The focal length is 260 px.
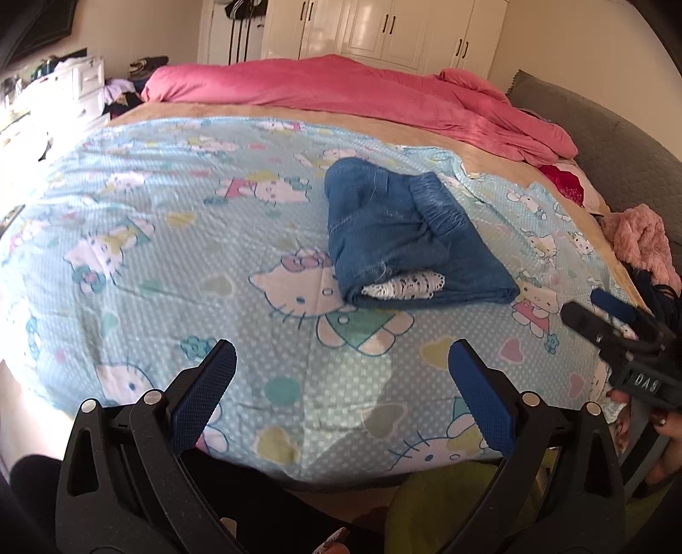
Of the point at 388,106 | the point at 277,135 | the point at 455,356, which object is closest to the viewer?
the point at 455,356

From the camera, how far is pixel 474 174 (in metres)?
0.490

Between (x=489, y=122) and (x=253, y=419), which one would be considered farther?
(x=489, y=122)

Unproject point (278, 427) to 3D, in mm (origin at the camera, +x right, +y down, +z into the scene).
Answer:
(-40, 100, 144)

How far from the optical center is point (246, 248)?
0.770 ft

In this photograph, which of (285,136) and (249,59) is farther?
(249,59)

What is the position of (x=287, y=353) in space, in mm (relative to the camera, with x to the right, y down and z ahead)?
(-37, 57, 173)

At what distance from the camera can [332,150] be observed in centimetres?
43.4

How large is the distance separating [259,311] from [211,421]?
3.56 inches

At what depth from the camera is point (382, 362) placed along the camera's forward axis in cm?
18.1

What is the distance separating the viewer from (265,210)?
0.929 ft

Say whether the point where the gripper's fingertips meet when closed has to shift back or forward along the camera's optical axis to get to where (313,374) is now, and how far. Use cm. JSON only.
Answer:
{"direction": "forward", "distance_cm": 3.7}

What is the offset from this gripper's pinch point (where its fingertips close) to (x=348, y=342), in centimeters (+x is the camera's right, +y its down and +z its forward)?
(0.6, 1.7, 5.6)

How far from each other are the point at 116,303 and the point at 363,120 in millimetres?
705

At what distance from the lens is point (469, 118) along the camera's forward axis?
0.797 metres

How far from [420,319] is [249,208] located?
0.216m

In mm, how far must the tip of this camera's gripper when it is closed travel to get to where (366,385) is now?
61

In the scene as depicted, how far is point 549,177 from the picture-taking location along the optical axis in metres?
0.845

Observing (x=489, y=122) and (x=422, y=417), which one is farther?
(x=489, y=122)

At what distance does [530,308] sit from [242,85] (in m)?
0.851

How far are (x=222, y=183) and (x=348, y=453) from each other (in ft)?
1.079

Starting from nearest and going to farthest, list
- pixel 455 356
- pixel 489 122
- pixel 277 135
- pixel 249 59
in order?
pixel 455 356 → pixel 277 135 → pixel 489 122 → pixel 249 59

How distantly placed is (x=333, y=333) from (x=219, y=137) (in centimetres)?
43.4

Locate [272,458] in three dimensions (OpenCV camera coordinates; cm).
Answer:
(-4.4, 12.2, 13.5)

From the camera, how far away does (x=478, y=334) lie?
0.208m

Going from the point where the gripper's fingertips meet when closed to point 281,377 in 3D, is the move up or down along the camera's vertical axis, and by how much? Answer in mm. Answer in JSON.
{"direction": "down", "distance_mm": 36}

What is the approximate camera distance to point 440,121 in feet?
2.434
